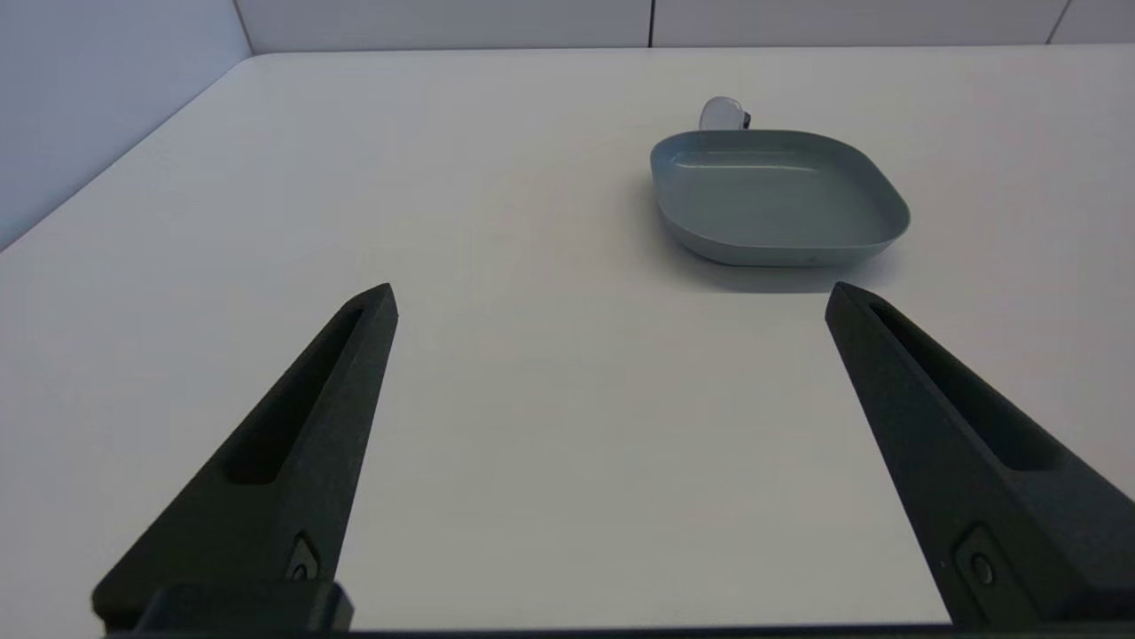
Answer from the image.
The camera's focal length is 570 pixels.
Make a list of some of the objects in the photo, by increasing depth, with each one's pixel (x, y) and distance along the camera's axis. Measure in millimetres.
- gray plastic tray: [766, 198], 346 mm
- small white object: [720, 113], 407 mm

